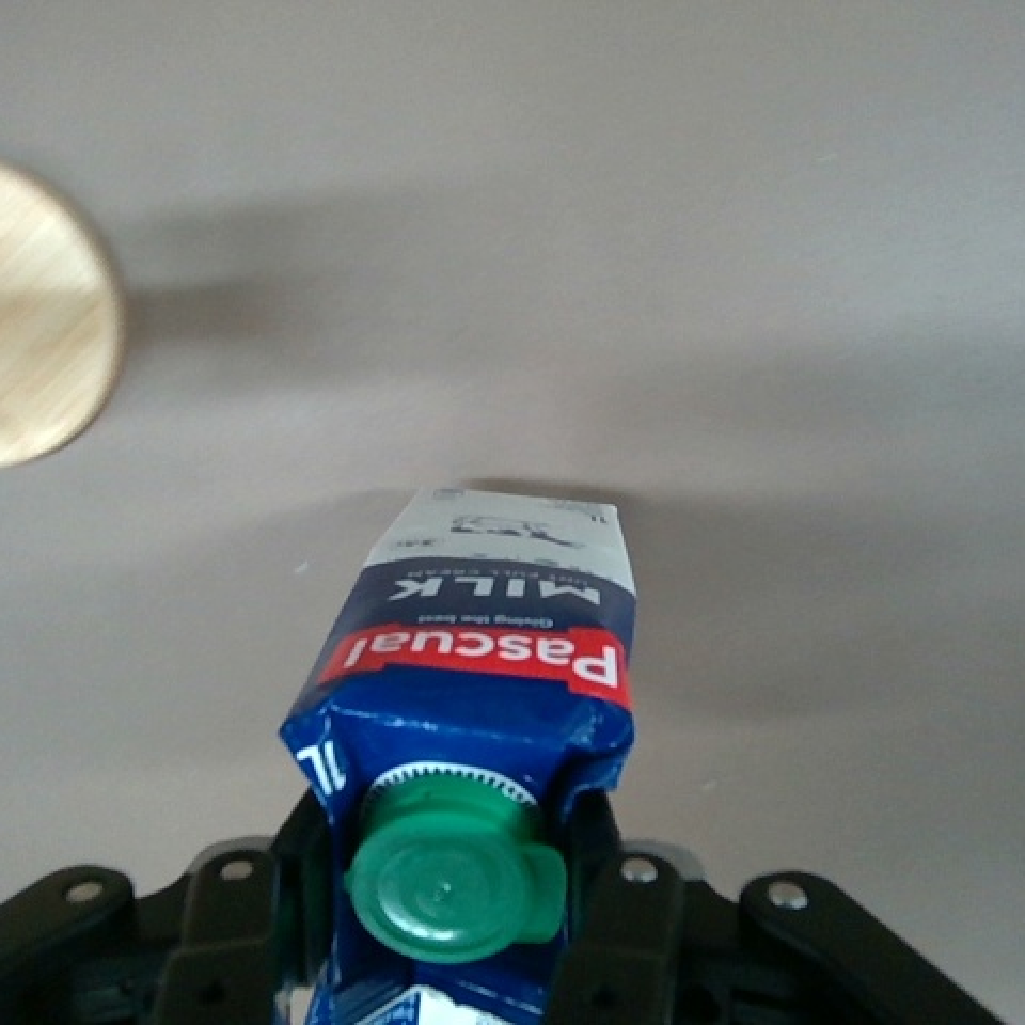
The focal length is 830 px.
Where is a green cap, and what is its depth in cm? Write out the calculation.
Location: (453, 880)
Endpoints: (455, 778), (455, 962)
Apparent span = 962 - 778 = 184 px
Actual span ≈ 3.0 cm
Distance from the camera = focal length · actual span / apparent span = 830 · 3.0 / 184 = 13.5 cm
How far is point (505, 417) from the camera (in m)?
0.352
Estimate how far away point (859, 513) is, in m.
0.354
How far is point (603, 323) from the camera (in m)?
0.343
